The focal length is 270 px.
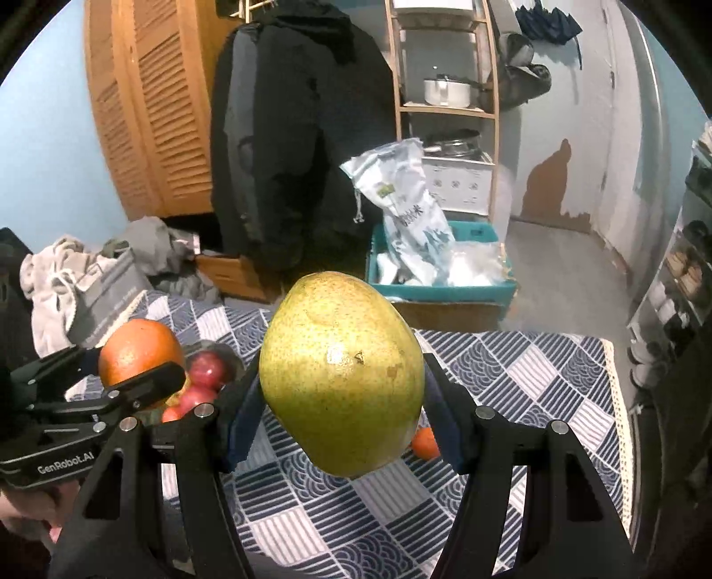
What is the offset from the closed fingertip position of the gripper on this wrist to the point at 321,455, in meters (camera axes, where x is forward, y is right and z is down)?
(-0.046, -0.009, 0.022)

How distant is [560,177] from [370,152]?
1.419 m

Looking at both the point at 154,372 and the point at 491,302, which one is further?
the point at 491,302

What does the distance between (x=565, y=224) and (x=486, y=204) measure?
3.910 feet

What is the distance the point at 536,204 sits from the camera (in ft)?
4.374

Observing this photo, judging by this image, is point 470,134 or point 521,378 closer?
point 521,378

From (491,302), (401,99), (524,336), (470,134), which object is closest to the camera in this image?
(524,336)

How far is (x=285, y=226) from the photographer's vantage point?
2.235 ft

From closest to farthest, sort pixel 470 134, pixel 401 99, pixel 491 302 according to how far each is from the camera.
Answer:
pixel 491 302, pixel 401 99, pixel 470 134

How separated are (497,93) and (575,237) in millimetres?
1283

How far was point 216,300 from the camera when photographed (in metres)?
1.091

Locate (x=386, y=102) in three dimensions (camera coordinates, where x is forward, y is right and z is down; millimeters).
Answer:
(683, 126, -558)

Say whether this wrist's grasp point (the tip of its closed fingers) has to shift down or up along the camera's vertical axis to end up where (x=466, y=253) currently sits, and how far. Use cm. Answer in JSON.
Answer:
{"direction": "up", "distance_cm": 11.7}

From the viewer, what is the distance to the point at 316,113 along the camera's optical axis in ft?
1.816

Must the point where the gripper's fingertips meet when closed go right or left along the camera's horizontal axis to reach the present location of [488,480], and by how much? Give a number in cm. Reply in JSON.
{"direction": "right", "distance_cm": 3.3}

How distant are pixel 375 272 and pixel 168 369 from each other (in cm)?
57.9

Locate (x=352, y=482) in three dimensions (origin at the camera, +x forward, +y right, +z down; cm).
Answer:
(29.3, 1.1, 25.1)

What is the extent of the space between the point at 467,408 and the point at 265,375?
0.220 feet

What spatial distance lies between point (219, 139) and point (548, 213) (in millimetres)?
1780

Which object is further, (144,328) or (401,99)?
(401,99)

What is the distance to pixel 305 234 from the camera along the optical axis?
756 mm

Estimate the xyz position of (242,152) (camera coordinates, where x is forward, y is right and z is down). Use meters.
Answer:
(0.596, -0.255, -0.341)

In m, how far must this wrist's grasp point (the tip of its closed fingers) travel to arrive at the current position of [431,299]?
0.496

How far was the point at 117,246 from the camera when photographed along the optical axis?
2.253 ft

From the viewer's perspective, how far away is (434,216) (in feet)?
2.237

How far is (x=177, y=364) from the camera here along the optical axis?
5.20 inches

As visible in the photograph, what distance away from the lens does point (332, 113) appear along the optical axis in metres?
0.558
